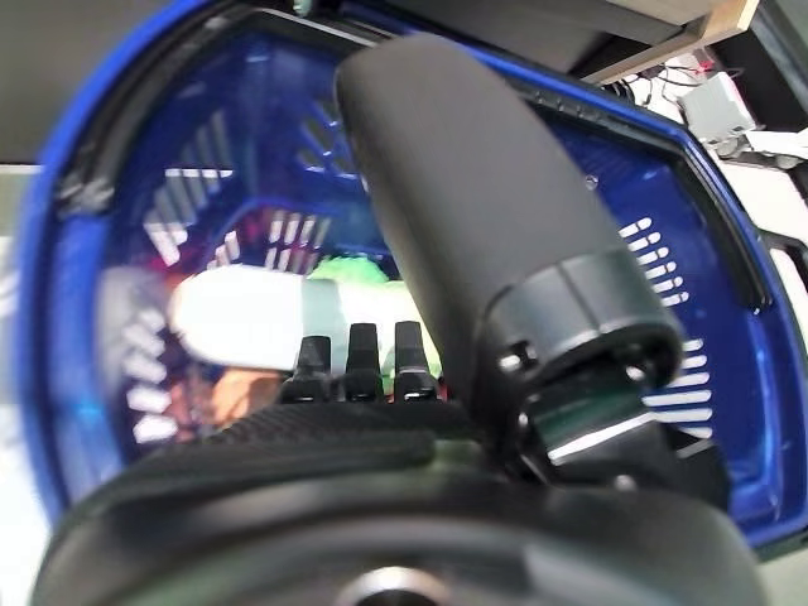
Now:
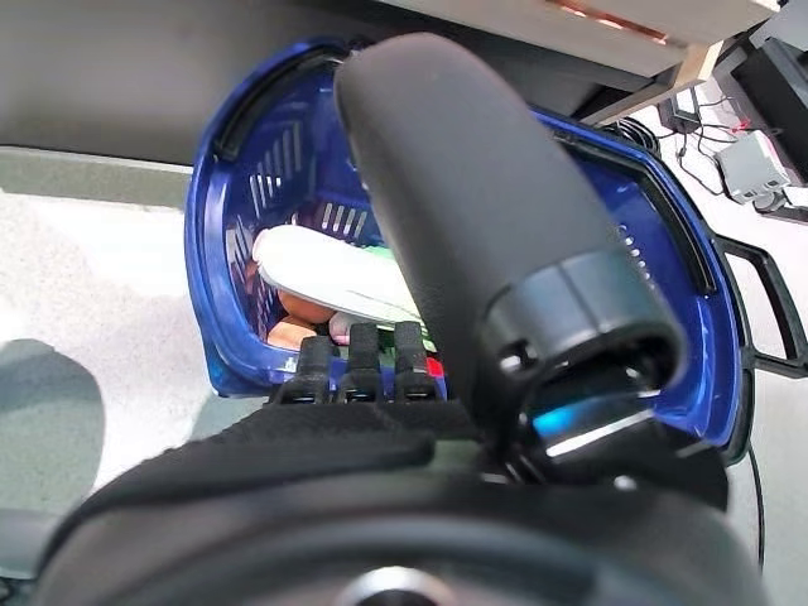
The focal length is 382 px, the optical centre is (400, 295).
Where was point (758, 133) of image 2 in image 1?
[722, 75]
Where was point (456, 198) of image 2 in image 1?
moved
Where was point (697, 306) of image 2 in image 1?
[748, 323]
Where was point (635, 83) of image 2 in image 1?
[659, 34]
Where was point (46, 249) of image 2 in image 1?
out of view
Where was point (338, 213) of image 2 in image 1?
[291, 222]
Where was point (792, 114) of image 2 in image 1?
[751, 53]
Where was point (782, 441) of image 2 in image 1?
hidden
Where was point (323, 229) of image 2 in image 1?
[272, 242]
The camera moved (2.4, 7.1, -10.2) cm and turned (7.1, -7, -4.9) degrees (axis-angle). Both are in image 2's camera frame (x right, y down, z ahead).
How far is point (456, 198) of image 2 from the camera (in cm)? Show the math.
Match in image 1: it moved, so can't triangulate
Depth: about 6.7 cm
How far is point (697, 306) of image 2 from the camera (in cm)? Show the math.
Match in image 1: (748, 323)
Lens distortion: small
Without the rotation = (748, 323) rotated by (-7.1, 7, 4.9) degrees = (848, 415)
Disparity in x = 848 - 697 = 151 px
Pixels from centre = 848 - 400 = 448 px
Depth = (focal length * move right - pixels from centre * move ahead) / disparity = (382 * 2.4 - 448 * (-10.2)) / 151 = (916.8 - (-4569.6)) / 151 = 5486.4 / 151 = 36.3 cm
